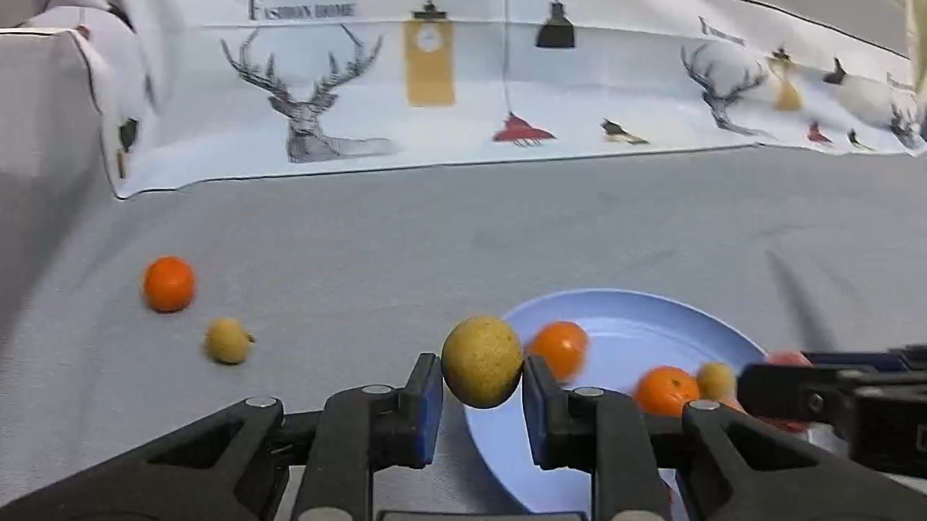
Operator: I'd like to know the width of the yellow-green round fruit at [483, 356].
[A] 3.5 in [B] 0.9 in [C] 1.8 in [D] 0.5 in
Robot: [B] 0.9 in
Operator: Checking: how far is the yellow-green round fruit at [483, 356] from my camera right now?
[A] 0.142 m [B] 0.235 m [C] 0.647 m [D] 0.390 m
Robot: [A] 0.142 m
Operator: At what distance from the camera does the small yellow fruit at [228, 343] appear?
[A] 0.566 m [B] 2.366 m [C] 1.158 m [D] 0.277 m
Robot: [D] 0.277 m
